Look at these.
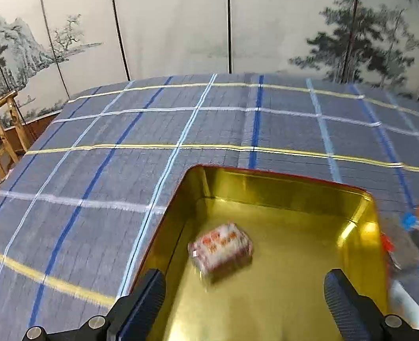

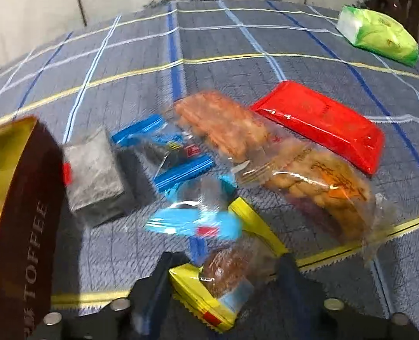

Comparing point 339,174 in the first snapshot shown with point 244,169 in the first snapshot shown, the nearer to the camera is point 244,169 in the first snapshot shown.
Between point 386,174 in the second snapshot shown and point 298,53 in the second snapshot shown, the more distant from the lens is point 298,53 in the second snapshot shown.
